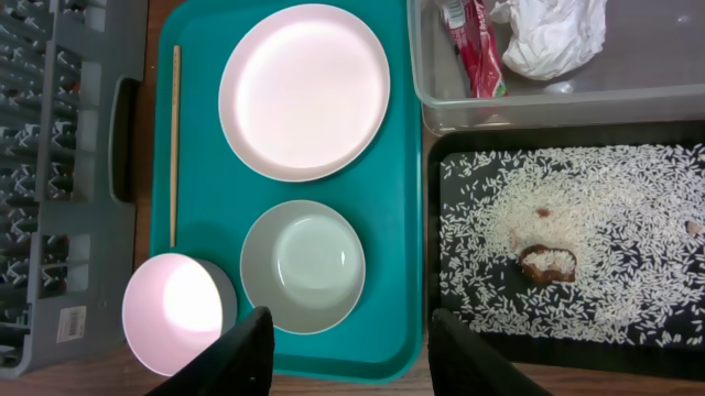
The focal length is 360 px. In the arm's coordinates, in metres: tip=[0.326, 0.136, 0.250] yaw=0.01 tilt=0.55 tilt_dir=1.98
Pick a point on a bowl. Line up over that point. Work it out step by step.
Bowl: pixel (302, 259)
Where the gripper would land: (412, 252)
Offset right in the picture: about -0.112 m
Offset up in the picture: about -0.010 m
Picture right, in the arm's axes = (cos(yaw), sin(yaw)) = (cos(0.01), sin(0.01)) = (1.000, 0.010)
Picture up, in the arm's axes = (-sin(yaw), cos(yaw)) = (-0.010, 1.000)
Move = offset right * picture right + offset up * picture up = -0.112 * (1.000, 0.010) + (-0.010) * (-0.010, 1.000) = (-0.112, -0.011) m
New position = tip + move = (0.326, 0.136) + (-0.112, -0.011) = (0.214, 0.125) m
Length of the move = sqrt((-0.112)^2 + (-0.011)^2) = 0.113 m
Lined up already (within 0.02 m)? 0.113 >= 0.02, so no
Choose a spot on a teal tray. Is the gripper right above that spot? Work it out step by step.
Teal tray: pixel (366, 351)
Where the gripper would land: (412, 252)
Offset right in the picture: about -0.046 m
Offset up in the picture: about -0.098 m
Picture right, in the arm's axes = (cos(yaw), sin(yaw)) = (cos(0.01), sin(0.01)) = (1.000, 0.010)
Picture up, in the arm's axes = (-sin(yaw), cos(yaw)) = (-0.010, 1.000)
Move = offset right * picture right + offset up * picture up = -0.046 * (1.000, 0.010) + (-0.098) * (-0.010, 1.000) = (-0.045, -0.098) m
New position = tip + move = (0.326, 0.136) + (-0.045, -0.098) = (0.281, 0.038) m
Length of the move = sqrt((-0.045)^2 + (-0.098)^2) = 0.108 m
Lined up (within 0.02 m)? 0.108 >= 0.02, so no
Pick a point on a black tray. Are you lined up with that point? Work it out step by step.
Black tray: pixel (662, 362)
Where the gripper would land: (412, 252)
Offset right in the picture: about 0.196 m
Offset up in the picture: about -0.083 m
Picture right, in the arm's axes = (cos(yaw), sin(yaw)) = (cos(0.01), sin(0.01)) = (1.000, 0.010)
Picture up, in the arm's axes = (-sin(yaw), cos(yaw)) = (-0.010, 1.000)
Move = offset right * picture right + offset up * picture up = 0.196 * (1.000, 0.010) + (-0.083) * (-0.010, 1.000) = (0.197, -0.081) m
New position = tip + move = (0.326, 0.136) + (0.197, -0.081) = (0.523, 0.055) m
Length of the move = sqrt(0.197^2 + (-0.081)^2) = 0.213 m
Lined up (within 0.02 m)? 0.213 >= 0.02, so no
